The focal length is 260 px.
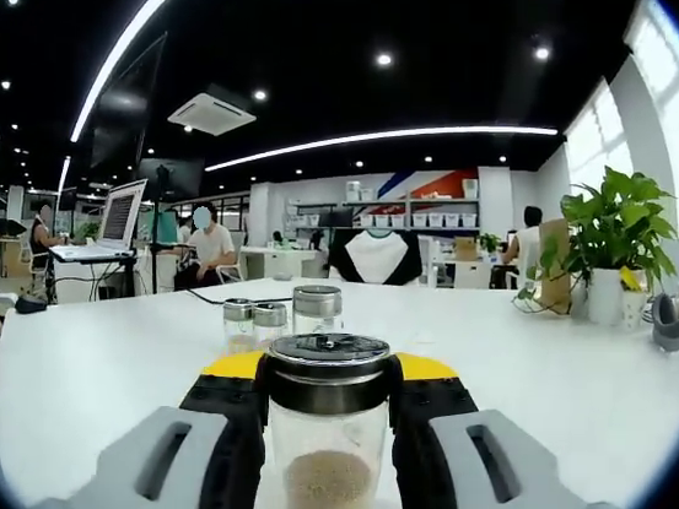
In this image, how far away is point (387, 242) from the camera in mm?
1331

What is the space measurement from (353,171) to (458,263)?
3.667 metres

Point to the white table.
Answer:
(100, 363)

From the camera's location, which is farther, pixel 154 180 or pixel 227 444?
pixel 154 180

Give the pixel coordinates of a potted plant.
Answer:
(610, 234)

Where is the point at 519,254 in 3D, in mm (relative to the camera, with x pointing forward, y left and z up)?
(1989, -1686, -28)

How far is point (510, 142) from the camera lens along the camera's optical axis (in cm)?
366.3

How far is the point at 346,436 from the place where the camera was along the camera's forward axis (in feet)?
0.299

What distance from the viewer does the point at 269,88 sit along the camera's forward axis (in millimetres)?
2662

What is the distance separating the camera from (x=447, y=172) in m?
4.828

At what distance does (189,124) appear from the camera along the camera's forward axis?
2.777 m

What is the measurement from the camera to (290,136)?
13.639 feet

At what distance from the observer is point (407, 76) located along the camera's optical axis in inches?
97.35

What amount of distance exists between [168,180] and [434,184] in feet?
15.457

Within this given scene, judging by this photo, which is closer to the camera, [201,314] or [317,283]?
[201,314]

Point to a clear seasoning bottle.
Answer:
(328, 460)

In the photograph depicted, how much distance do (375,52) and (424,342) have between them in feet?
9.193

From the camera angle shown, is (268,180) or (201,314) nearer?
(201,314)

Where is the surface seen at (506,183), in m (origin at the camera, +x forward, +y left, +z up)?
(4.178, -3.304, 1.338)

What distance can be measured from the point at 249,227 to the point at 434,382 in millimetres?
5731
